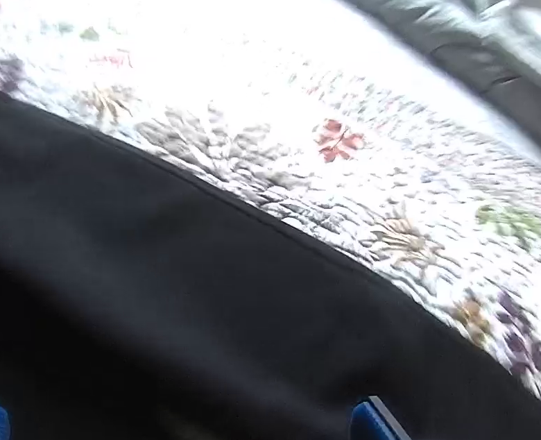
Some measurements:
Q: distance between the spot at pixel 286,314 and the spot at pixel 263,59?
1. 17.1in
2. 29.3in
1
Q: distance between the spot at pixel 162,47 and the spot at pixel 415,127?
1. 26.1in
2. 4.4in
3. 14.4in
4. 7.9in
3
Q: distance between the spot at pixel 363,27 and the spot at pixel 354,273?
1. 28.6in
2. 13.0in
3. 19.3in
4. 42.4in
1
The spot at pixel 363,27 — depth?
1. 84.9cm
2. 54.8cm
1
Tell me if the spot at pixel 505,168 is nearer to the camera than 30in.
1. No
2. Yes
2
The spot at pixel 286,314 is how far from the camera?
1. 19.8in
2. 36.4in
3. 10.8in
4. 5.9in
3
